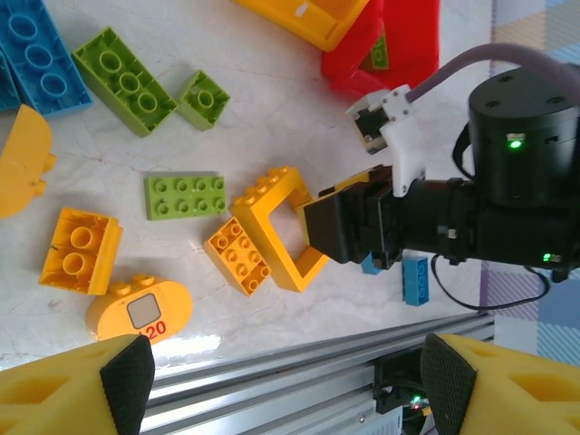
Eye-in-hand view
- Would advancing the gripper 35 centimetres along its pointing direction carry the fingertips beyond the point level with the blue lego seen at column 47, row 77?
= Yes.
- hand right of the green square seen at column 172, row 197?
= Yes.
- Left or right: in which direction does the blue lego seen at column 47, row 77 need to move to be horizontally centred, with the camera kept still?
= right
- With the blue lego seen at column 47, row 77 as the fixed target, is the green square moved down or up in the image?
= up
